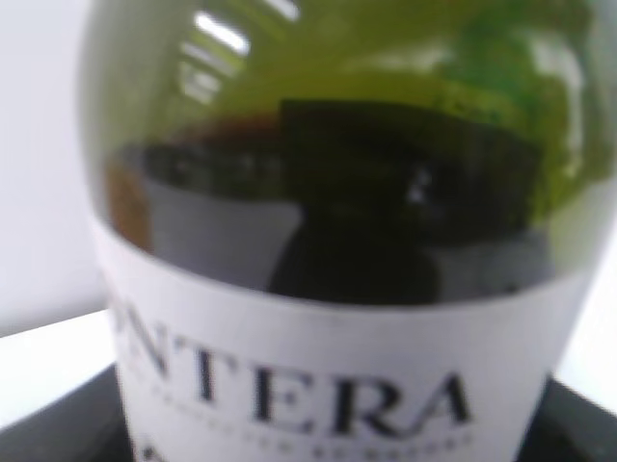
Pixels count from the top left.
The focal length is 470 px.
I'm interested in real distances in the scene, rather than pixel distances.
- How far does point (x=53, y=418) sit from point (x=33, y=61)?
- 191 mm
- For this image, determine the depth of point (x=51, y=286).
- 265 mm
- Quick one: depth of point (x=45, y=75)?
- 215 mm
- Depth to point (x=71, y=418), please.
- 71 mm
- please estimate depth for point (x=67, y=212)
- 251 mm
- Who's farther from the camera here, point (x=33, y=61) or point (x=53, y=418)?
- Point (x=33, y=61)
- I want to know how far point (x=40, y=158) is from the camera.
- 232 mm
